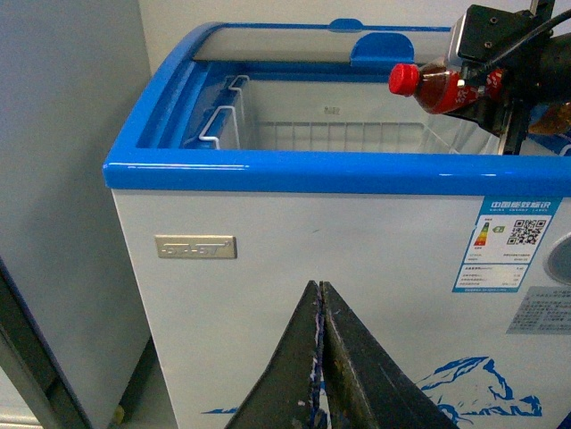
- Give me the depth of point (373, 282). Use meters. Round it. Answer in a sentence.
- Point (373, 282) sits about 0.32 meters away.
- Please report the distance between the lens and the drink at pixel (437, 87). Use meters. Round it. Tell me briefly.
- 0.30 meters from the camera.
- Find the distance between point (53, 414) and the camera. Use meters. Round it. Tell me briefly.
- 0.52 meters or so.
